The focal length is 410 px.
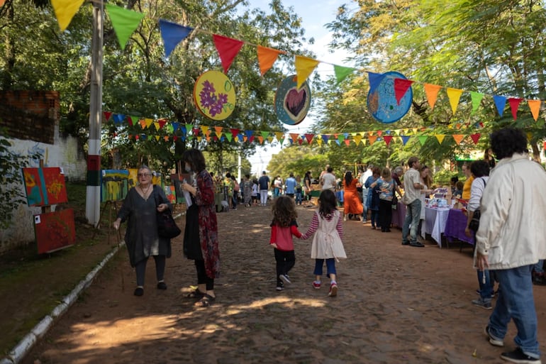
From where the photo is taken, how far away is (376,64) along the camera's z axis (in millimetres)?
20469

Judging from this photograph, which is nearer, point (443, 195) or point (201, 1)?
point (443, 195)

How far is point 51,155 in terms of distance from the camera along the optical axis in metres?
9.31

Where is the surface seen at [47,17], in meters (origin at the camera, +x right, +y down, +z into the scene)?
(-9.32, -6.79, 17.09)

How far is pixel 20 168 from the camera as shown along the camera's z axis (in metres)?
7.51

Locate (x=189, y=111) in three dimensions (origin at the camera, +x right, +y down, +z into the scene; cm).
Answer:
(-428, -364, 2127)

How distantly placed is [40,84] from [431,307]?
652 inches

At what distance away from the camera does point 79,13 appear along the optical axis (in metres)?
16.3

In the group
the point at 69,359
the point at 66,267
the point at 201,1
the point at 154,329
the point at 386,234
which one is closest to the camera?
the point at 69,359

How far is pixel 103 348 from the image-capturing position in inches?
151

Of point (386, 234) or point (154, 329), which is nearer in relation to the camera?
point (154, 329)

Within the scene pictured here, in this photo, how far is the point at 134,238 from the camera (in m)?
5.53

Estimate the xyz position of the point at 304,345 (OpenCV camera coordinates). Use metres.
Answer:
(0.29, 1.48, 3.75)

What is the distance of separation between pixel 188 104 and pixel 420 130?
11172 millimetres

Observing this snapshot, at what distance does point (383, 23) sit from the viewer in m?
19.3

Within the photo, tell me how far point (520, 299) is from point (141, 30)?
68.6ft

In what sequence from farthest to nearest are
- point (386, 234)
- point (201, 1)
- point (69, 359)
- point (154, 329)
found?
point (201, 1) → point (386, 234) → point (154, 329) → point (69, 359)

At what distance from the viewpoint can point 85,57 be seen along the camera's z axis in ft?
59.4

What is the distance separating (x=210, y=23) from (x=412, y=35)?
10833 millimetres

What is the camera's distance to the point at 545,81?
31.2 feet

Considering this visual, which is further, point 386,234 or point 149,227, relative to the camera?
point 386,234

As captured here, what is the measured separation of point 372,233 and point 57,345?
361 inches

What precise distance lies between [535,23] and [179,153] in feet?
62.9
